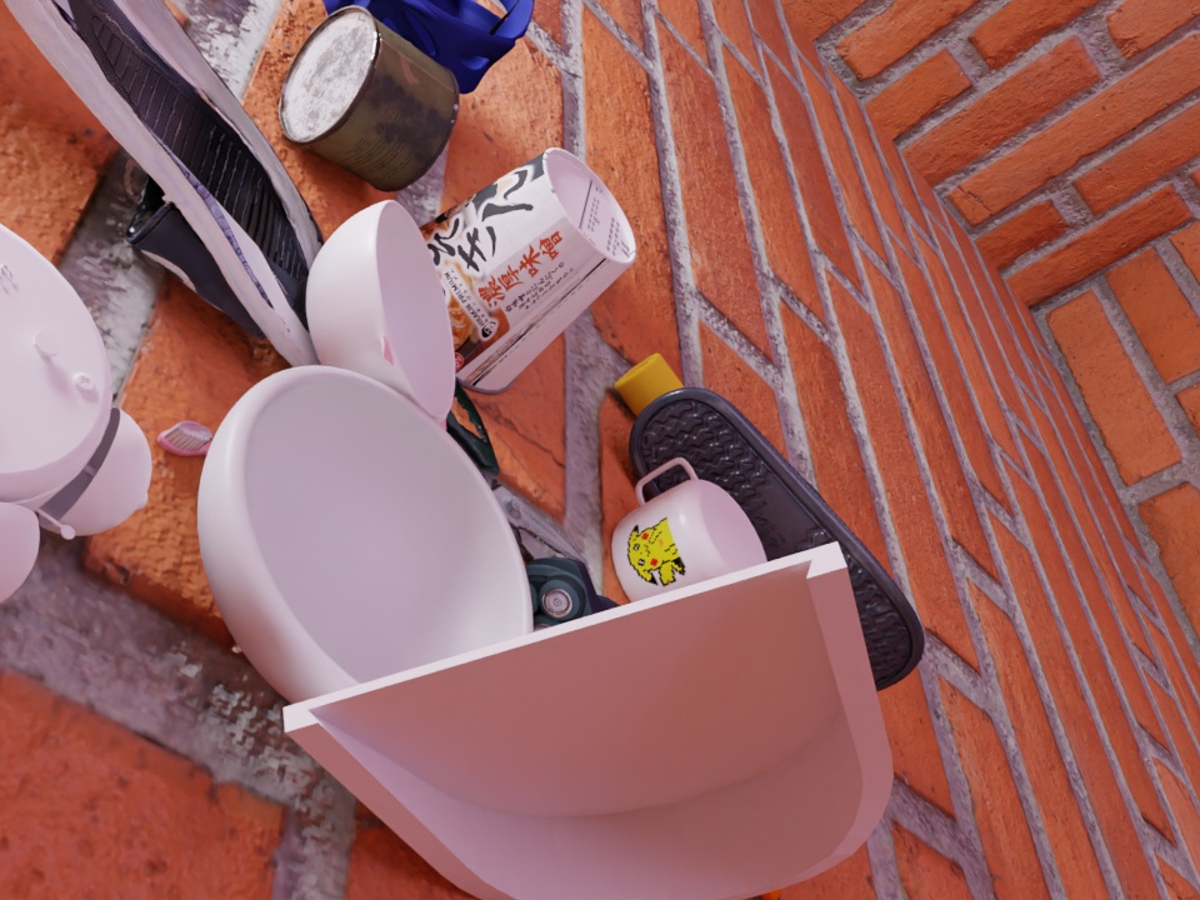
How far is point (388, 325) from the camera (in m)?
0.573
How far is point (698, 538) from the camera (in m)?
0.733
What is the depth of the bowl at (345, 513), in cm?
51.0
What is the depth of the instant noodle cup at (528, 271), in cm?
72.7
